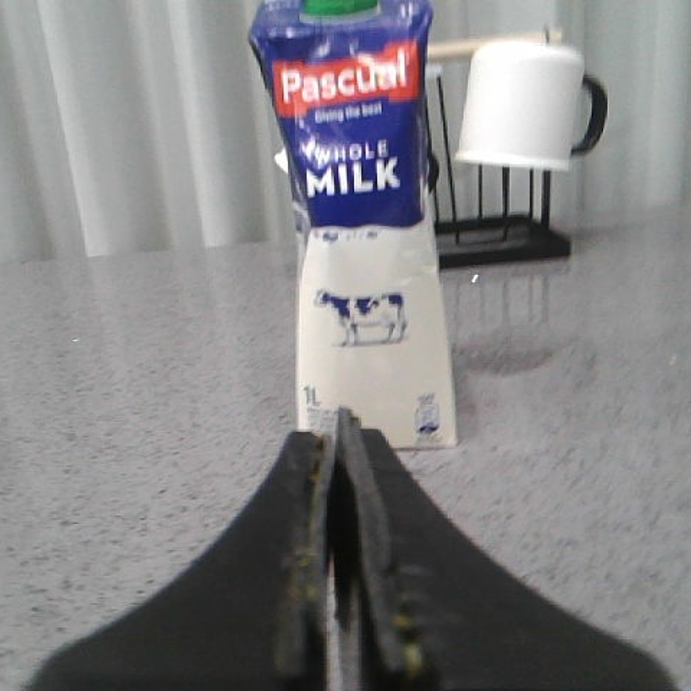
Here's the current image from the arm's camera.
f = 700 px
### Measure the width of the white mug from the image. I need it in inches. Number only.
3.5

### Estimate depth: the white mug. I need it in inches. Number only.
21.0

